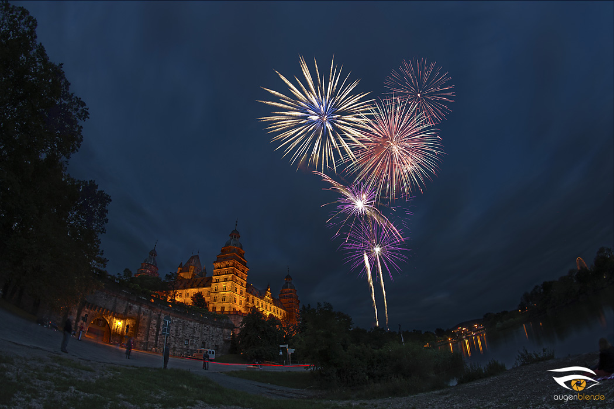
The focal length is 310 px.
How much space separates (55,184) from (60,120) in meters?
5.41

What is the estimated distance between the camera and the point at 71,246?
75.7 feet

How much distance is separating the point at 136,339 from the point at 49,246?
23425 mm

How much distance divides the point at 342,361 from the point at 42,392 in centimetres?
2144

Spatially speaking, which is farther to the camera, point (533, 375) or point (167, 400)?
point (533, 375)

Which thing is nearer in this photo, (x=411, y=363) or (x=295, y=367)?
(x=411, y=363)

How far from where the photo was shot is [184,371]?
54.8 feet

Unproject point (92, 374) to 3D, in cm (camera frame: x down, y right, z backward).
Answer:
(632, -798, -1154)

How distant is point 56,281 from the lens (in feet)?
69.7

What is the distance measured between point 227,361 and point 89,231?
28320mm

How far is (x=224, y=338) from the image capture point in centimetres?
5897

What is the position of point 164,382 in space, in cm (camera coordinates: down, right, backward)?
(746, -597, -1294)

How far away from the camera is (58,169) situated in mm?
24219

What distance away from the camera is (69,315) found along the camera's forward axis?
98.8ft

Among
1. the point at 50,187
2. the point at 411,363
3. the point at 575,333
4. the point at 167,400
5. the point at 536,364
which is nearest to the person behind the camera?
the point at 167,400

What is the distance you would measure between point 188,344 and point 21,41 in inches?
1729

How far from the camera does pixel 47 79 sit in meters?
21.5

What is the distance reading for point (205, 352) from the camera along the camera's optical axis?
97.8 feet

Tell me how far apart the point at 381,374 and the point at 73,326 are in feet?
98.5

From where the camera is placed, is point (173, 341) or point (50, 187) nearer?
point (50, 187)

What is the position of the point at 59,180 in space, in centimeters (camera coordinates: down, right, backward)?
(-182, -1895, -2378)

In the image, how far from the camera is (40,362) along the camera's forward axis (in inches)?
428

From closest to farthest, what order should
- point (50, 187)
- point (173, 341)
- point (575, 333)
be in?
point (50, 187), point (575, 333), point (173, 341)
